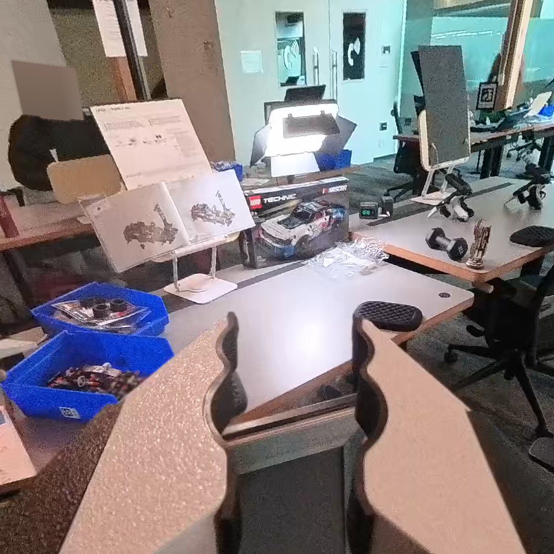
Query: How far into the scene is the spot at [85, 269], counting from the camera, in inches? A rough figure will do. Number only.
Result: 135
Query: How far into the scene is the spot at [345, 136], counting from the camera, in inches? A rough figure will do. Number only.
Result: 57
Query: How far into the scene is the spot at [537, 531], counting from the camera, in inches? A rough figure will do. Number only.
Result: 2
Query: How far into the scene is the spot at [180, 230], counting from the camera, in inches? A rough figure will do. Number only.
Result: 52
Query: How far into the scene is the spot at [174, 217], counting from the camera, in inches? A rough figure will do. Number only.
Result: 51
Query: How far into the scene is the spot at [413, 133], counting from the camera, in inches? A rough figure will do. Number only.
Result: 172
